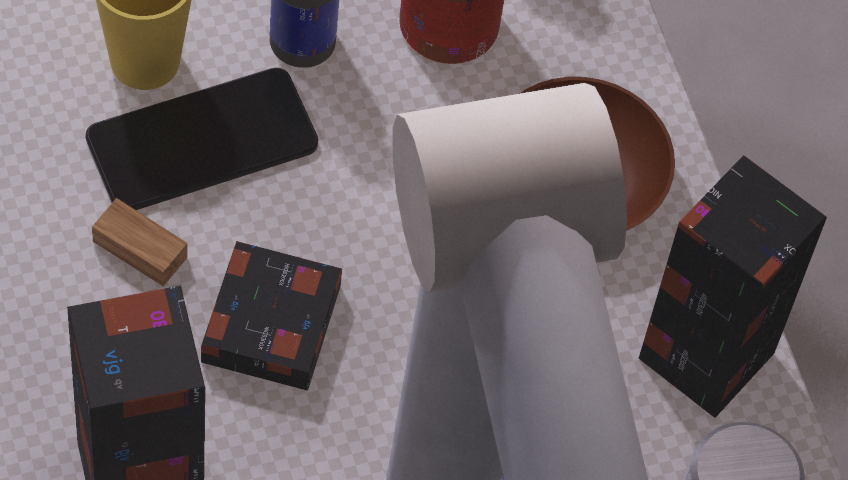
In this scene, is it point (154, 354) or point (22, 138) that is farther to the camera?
point (22, 138)

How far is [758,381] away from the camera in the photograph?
2.031 meters

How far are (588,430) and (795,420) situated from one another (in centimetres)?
76.1

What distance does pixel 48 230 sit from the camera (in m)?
2.049

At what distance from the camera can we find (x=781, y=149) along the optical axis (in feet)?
10.021

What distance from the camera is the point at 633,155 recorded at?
2.103 m

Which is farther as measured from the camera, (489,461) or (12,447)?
(12,447)

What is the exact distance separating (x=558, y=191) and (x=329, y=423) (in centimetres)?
71.0

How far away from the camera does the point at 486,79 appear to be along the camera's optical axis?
7.007 ft

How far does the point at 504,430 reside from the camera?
1296mm

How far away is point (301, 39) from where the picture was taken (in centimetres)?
209.7

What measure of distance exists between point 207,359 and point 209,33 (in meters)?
0.270

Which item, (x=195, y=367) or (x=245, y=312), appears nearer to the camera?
(x=195, y=367)

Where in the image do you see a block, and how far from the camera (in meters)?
[139,242], 2.025 meters

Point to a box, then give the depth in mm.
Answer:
(271, 315), 1999 mm

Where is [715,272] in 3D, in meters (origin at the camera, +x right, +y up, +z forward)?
(0.187, -0.021, 1.876)

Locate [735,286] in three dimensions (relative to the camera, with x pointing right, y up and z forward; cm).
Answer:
(19.9, -3.0, 187.1)

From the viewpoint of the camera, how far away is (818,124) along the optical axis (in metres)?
3.073

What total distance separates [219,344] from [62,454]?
0.422ft
